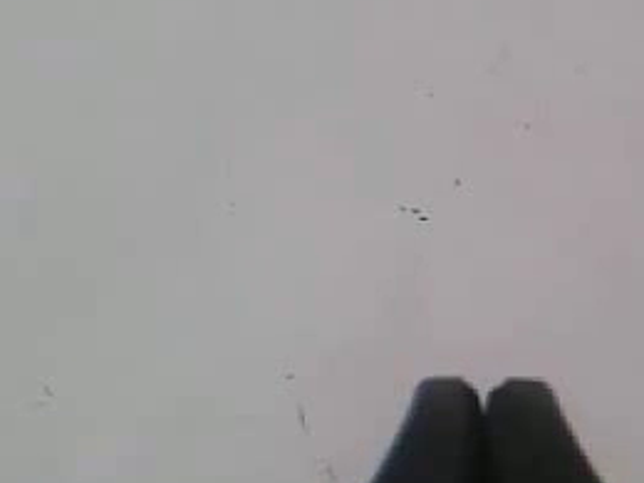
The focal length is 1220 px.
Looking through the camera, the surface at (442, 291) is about 31.5 centimetres away.
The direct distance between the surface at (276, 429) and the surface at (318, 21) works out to 16.0 centimetres.
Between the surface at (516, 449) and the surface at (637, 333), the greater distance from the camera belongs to the surface at (637, 333).
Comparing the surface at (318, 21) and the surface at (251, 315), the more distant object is the surface at (318, 21).
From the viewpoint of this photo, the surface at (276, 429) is 29.3 centimetres away.
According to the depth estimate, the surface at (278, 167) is 35.5 centimetres from the camera.
